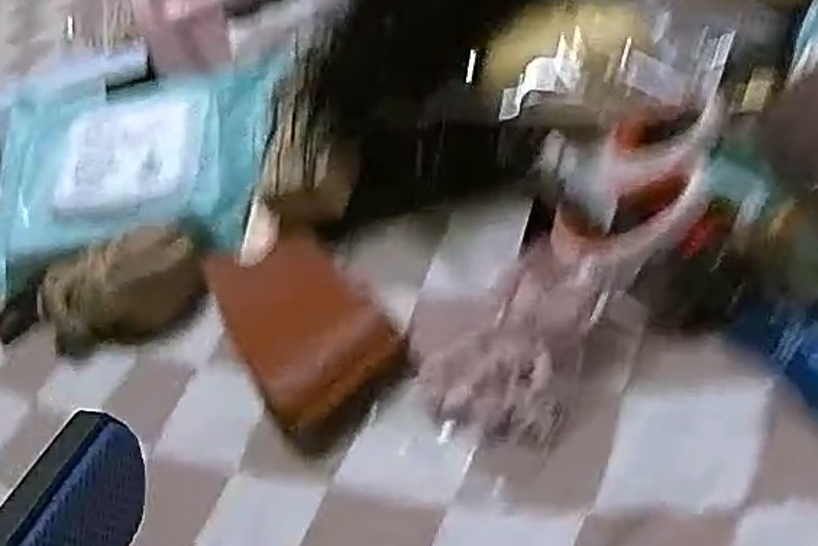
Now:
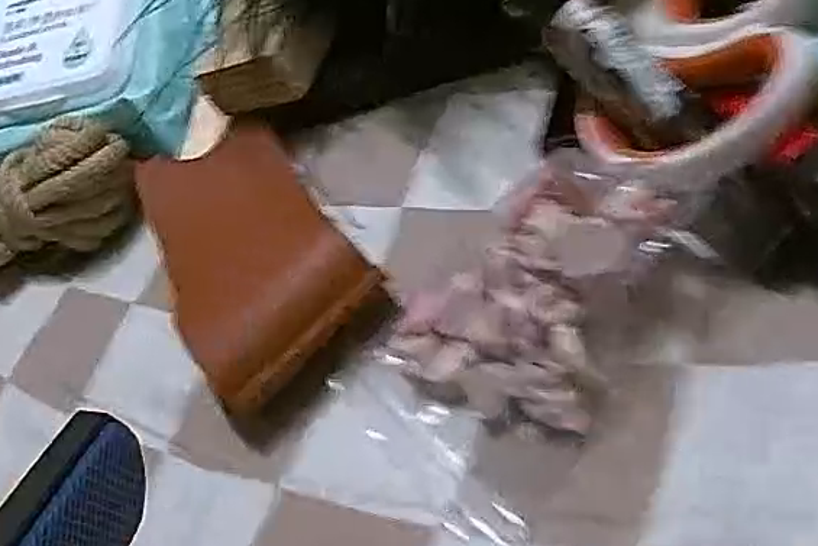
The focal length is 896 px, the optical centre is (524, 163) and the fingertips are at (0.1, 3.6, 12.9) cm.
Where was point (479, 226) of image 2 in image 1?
[479, 300]
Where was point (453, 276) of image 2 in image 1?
[460, 335]
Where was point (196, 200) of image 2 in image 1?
[253, 285]
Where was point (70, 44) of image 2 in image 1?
[142, 162]
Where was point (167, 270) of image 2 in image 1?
[230, 338]
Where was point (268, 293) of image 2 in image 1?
[315, 352]
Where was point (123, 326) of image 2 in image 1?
[194, 381]
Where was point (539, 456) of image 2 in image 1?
[522, 454]
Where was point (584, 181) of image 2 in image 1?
[553, 267]
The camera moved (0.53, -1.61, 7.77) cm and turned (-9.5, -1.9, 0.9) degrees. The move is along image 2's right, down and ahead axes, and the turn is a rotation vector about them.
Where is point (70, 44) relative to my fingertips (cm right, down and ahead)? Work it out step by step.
In image 1: (142, 162)
Lens distortion: too large to triangulate
Estimated depth ≈ 26.9 cm
Right of the camera ≈ -15.1 cm
Down from the camera ≈ -4.0 cm
Offset = (right, down, depth) - fingertips = (-15.1, -4.0, 26.9) - (0.1, 3.6, 12.9) = (-15.2, -7.6, 14.0) cm
Would closing now pinch that exact spot? no
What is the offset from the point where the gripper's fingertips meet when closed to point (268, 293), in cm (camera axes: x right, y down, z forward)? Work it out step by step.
In image 1: (315, 352)
Lens distortion: small
Corrected for the turn = (315, 352) rotated by (9.5, 1.9, -0.9) degrees = (352, 203)
Disparity in y = 203 - 293 = -90 px
Pixels from centre = 203 - 163 = 40 px
Depth = (focal length * move down - pixels from centre * move ahead) / disparity = (896 * (-1.61) - 40 * 7.77) / (-90) = (-1442.56 - 310.8) / (-90) = -1753.36 / (-90) = 19.5 cm
Right of the camera ≈ -5.8 cm
Down from the camera ≈ 2.9 cm
Offset = (right, down, depth) - fingertips = (-5.8, 2.9, 19.5) - (0.1, 3.6, 12.9) = (-5.9, -0.7, 6.6) cm
Would closing now pinch that exact spot? no
